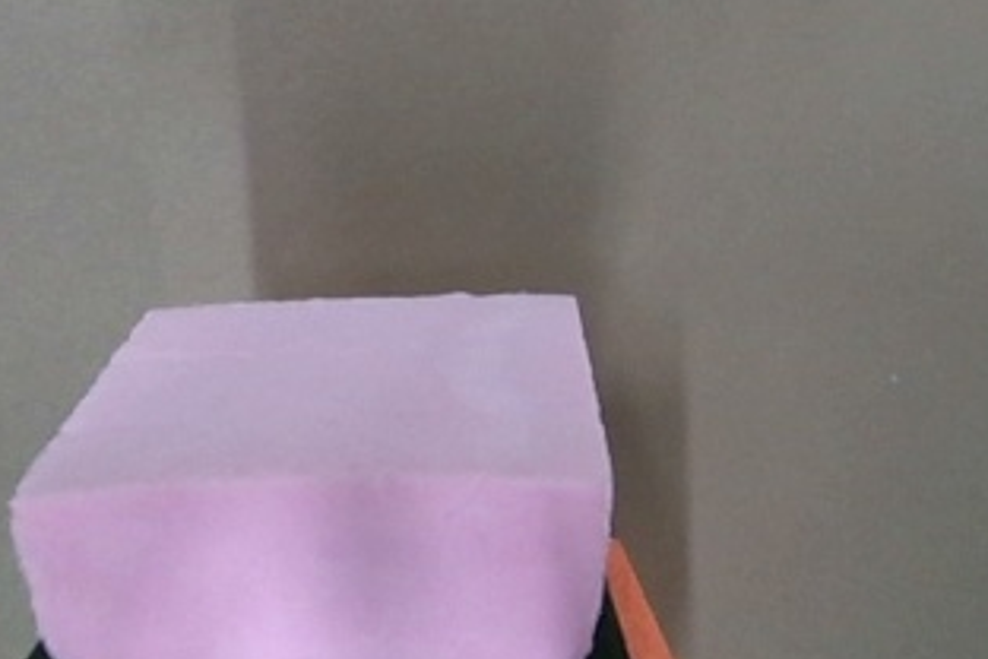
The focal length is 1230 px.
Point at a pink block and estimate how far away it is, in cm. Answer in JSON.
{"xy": [311, 527], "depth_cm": 12.1}
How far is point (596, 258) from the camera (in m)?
0.233
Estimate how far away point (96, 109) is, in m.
0.223
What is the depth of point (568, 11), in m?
0.224
